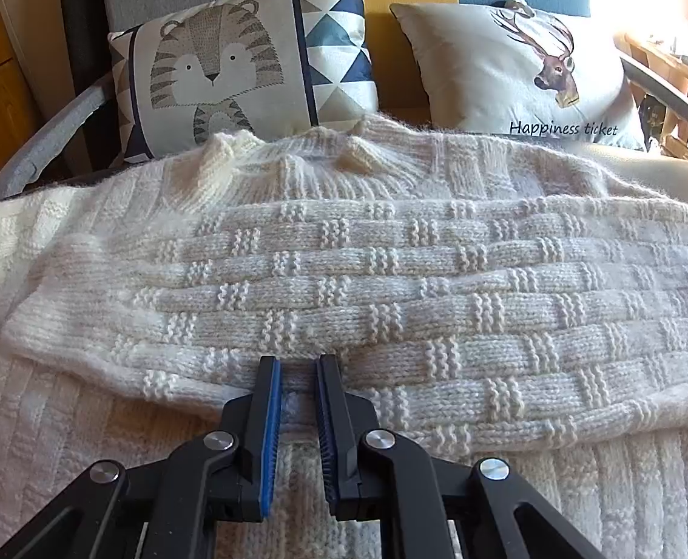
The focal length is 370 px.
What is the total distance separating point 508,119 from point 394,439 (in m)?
0.609

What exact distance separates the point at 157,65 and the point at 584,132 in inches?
31.57

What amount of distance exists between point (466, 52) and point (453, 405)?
0.609m

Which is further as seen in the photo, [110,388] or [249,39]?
[249,39]

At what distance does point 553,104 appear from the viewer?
1.733 ft

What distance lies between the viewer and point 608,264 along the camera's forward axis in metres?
0.139

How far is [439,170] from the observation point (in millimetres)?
195

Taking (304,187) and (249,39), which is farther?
(249,39)

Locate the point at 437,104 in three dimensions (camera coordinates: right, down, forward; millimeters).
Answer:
(167, -295, 573)

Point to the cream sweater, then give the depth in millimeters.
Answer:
[298, 545], 86 millimeters

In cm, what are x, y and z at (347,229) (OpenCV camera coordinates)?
(0.2, -2.1, 15.3)

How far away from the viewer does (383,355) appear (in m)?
0.119

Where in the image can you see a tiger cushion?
(239, 68)

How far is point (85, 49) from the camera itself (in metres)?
0.613

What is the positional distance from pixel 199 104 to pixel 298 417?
62.0 centimetres

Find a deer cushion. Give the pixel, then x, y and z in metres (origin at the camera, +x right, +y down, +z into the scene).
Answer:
[525,68], at (0.324, -0.352, 0.509)

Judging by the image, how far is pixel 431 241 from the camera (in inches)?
5.87

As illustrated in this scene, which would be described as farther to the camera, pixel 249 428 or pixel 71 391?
pixel 71 391

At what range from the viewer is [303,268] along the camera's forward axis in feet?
0.465

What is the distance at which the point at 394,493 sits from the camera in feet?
0.210
